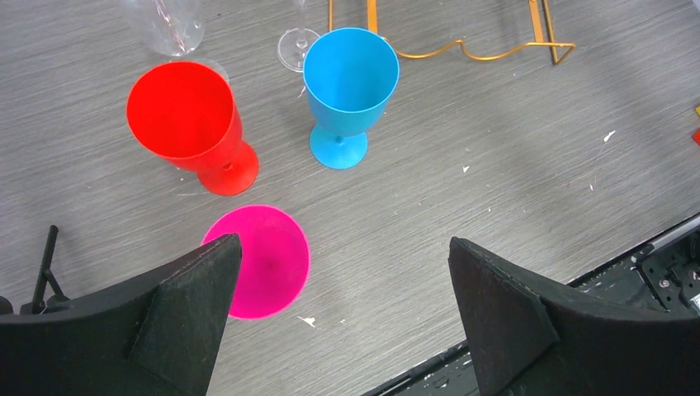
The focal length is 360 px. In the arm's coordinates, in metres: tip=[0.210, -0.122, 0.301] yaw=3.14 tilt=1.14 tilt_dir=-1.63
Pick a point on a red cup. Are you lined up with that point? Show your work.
Red cup: at (183, 117)
Going straight down, the gripper lands at: (319, 277)
Offset right in the image ≈ -0.136 m
Offset up in the image ≈ 0.145 m
Image right, in the arm's axes = (cos(yaw), sin(yaw)) = (cos(3.14), sin(3.14)) = (-1.000, 0.002)
Image up, in the arm's axes = (-sin(yaw), cos(yaw)) = (-0.002, -1.000)
Move = offset right * image right + offset up * image up = -0.136 * (-1.000, 0.002) + 0.145 * (-0.002, -1.000) = (0.136, -0.145) m
Goal = tip + move = (0.210, -0.122) + (0.136, -0.145) = (0.346, -0.267) m
Distance to move = sqrt(0.136^2 + (-0.145)^2) = 0.199 m
Lined up (within 0.02 m)? 0.199 >= 0.02, so no
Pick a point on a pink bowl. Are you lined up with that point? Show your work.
Pink bowl: at (268, 223)
Going straight down, the gripper lands at: (319, 277)
Offset right in the image ≈ -0.048 m
Offset up in the image ≈ 0.039 m
Image right, in the arm's axes = (cos(yaw), sin(yaw)) = (cos(3.14), sin(3.14)) = (-1.000, 0.002)
Image up, in the arm's axes = (-sin(yaw), cos(yaw)) = (-0.002, -1.000)
Move = offset right * image right + offset up * image up = -0.048 * (-1.000, 0.002) + 0.039 * (-0.002, -1.000) = (0.048, -0.039) m
Goal = tip + move = (0.210, -0.122) + (0.048, -0.039) = (0.258, -0.161) m
Distance to move = sqrt(0.048^2 + (-0.039)^2) = 0.062 m
Lined up (within 0.02 m)? 0.062 >= 0.02, so no
